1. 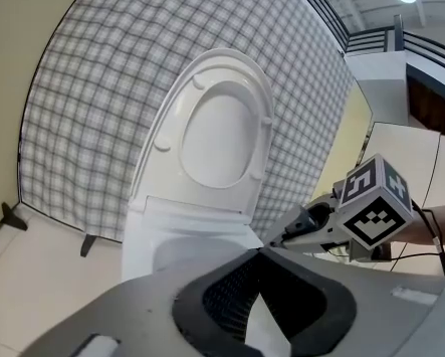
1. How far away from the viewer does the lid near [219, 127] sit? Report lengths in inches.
18.3
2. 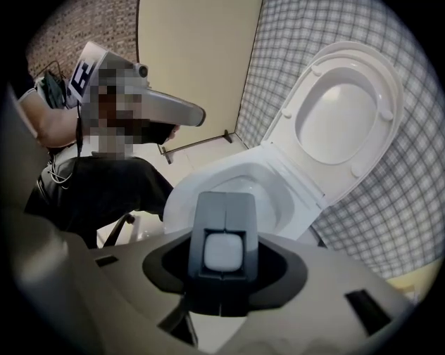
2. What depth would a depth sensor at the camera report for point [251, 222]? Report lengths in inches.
2.8
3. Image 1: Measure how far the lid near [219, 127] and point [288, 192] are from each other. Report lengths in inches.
30.3
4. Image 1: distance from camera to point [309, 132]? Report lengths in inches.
35.6
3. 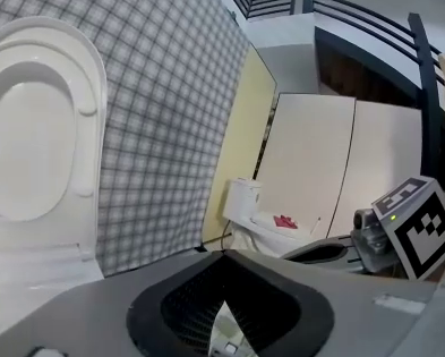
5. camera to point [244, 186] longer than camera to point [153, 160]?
Yes.
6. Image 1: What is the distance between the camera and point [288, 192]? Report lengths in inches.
39.8
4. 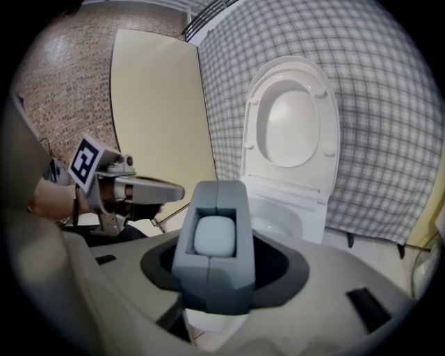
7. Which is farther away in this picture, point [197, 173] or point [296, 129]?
point [197, 173]
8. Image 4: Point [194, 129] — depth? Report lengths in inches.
40.0
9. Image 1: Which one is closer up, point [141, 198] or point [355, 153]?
point [141, 198]
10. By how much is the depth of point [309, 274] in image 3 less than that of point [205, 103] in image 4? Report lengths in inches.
37.0
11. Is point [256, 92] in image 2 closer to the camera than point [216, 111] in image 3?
Yes.
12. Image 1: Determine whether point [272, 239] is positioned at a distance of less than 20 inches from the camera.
Yes.
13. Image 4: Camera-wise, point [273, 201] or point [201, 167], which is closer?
point [273, 201]
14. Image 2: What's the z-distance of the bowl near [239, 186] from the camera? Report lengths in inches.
20.0
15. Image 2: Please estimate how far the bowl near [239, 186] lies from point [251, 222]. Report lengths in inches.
17.4
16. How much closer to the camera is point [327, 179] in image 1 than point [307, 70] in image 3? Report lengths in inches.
36.0
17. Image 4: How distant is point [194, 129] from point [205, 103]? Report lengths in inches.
13.2
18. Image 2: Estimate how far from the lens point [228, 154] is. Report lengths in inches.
41.5
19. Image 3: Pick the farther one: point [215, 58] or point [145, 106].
point [215, 58]
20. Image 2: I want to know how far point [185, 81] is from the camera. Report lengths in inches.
24.4
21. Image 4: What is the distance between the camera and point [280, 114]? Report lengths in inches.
14.2
